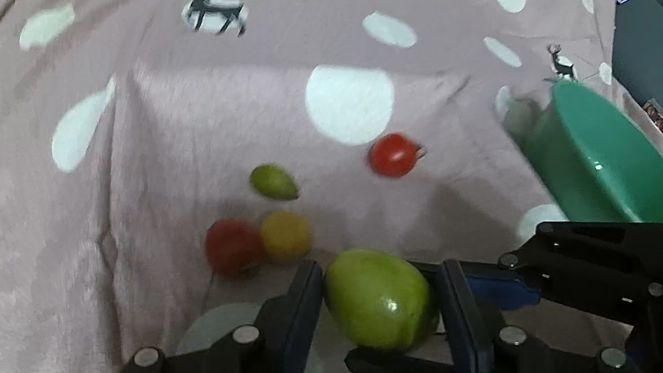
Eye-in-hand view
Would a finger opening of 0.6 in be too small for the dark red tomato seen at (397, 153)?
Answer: yep
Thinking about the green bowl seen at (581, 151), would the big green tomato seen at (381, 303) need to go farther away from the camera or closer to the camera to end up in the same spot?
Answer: farther
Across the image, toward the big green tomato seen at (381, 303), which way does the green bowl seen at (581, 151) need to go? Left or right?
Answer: left
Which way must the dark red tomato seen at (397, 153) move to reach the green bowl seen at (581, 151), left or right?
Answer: right
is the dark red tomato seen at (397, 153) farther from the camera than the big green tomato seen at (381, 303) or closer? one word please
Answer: farther
